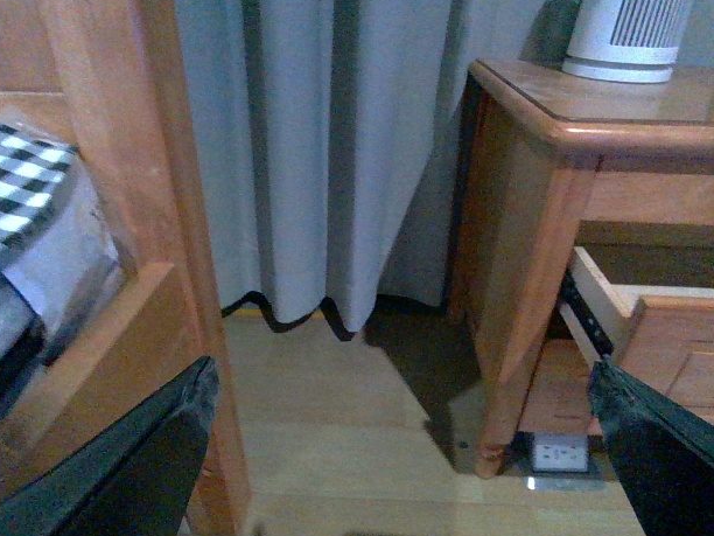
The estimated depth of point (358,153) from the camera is 71.9 cm.
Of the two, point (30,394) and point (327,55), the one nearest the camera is point (30,394).
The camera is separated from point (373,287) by 86.5 cm.
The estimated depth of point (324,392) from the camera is 79.6 cm.
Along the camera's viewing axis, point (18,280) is 23.7 cm out.
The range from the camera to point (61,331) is 27.0 cm.
